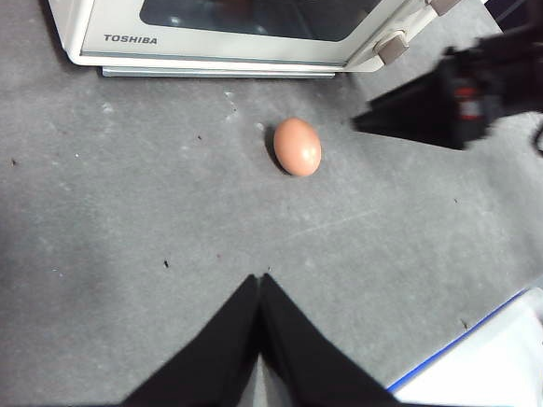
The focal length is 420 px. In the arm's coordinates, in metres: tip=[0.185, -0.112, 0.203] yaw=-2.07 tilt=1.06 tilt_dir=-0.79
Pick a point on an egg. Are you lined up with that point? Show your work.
Egg: at (297, 146)
Going straight down, the gripper lands at: (123, 395)
Error right in the image ≈ 0.111 m
Error up in the image ≈ 0.212 m
Image right, in the arm's axes = (cos(yaw), sin(yaw)) = (cos(-2.07), sin(-2.07)) = (-0.479, -0.878)
Image up, in the arm's axes = (-sin(yaw), cos(yaw)) = (0.878, -0.479)
Move = error right × image right + error up × image up = 0.111 × (-0.479, -0.878) + 0.212 × (0.878, -0.479) = (0.133, -0.199) m
Goal = tip + move = (0.185, -0.112) + (0.133, -0.199) = (0.318, -0.311) m
Distance to move = √(0.133² + (-0.199)²) = 0.239 m
Lined up (within 0.02 m)? 0.239 ≥ 0.02, so no
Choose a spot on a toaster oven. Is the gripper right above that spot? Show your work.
Toaster oven: at (133, 17)
Going straight down, the gripper lands at: (123, 395)
Error right in the image ≈ -0.055 m (as if seen from straight overhead; perspective puts the point's pixel right of the landing spot)
Error up in the image ≈ 0.217 m
Image right, in the arm's axes = (cos(yaw), sin(yaw)) = (cos(-2.07), sin(-2.07)) = (-0.479, -0.878)
Image up, in the arm's axes = (-sin(yaw), cos(yaw)) = (0.878, -0.479)
Move = error right × image right + error up × image up = -0.055 × (-0.479, -0.878) + 0.217 × (0.878, -0.479) = (0.217, -0.056) m
Goal = tip + move = (0.185, -0.112) + (0.217, -0.056) = (0.402, -0.168) m
Distance to move = √(0.217² + (-0.056)²) = 0.224 m
Lined up (within 0.02 m)? 0.224 ≥ 0.02, so no
